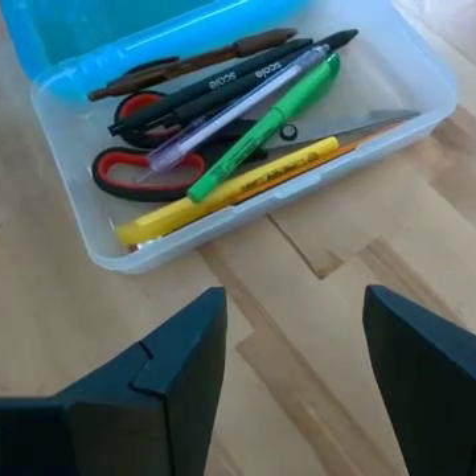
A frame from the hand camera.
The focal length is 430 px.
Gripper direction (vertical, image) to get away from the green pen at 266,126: down.
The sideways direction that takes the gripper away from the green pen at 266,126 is right.
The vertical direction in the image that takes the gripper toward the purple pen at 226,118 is up.
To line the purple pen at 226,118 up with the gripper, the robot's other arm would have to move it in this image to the right.
